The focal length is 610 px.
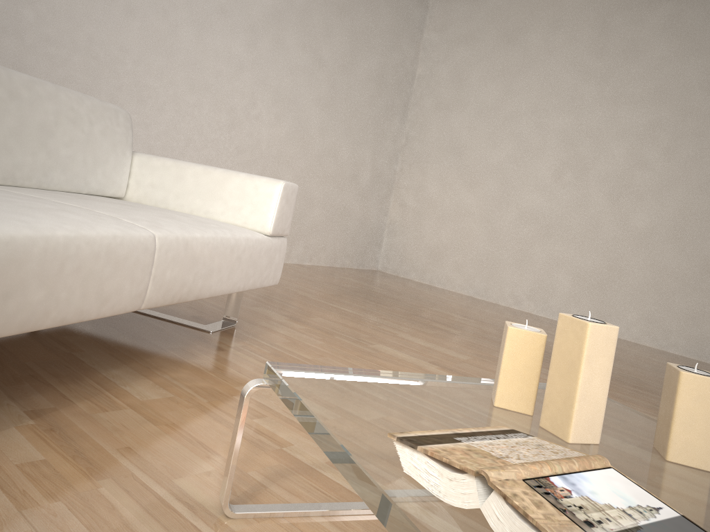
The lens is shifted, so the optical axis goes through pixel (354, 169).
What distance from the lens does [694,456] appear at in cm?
91

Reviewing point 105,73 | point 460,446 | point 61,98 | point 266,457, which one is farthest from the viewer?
point 105,73

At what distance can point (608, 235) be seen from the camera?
14.5 ft

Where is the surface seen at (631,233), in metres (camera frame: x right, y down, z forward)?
(1.97, 0.46, 4.32)

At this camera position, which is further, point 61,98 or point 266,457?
point 61,98

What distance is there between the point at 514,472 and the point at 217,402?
3.43 ft

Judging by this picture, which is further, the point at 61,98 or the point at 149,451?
the point at 61,98

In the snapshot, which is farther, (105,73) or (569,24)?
(569,24)

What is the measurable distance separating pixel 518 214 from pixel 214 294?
3.54 meters

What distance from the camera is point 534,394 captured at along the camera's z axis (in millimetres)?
1016

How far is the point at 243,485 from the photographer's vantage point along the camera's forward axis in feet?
3.62

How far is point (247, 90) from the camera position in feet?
14.1

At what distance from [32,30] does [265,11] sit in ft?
5.30

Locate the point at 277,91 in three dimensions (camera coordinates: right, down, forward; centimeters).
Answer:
(-57, -58, 450)

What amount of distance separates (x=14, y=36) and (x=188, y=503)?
9.41 ft

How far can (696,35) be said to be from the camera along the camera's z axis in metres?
4.28

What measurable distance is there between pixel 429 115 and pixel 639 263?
221 cm

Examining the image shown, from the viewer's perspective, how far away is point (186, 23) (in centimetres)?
387

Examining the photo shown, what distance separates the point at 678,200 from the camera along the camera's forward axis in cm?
417

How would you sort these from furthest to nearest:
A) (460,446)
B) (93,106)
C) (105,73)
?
(105,73) → (93,106) → (460,446)

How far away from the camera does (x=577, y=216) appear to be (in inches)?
180

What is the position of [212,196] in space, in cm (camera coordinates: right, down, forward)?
(-52, 10, 221)

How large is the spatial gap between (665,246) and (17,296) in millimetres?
4139
